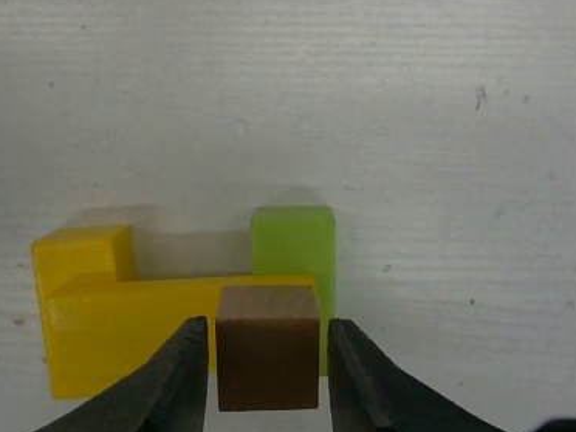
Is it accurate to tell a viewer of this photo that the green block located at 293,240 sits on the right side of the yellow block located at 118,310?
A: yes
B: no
A
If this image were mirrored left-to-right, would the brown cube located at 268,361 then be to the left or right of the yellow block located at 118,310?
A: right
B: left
B
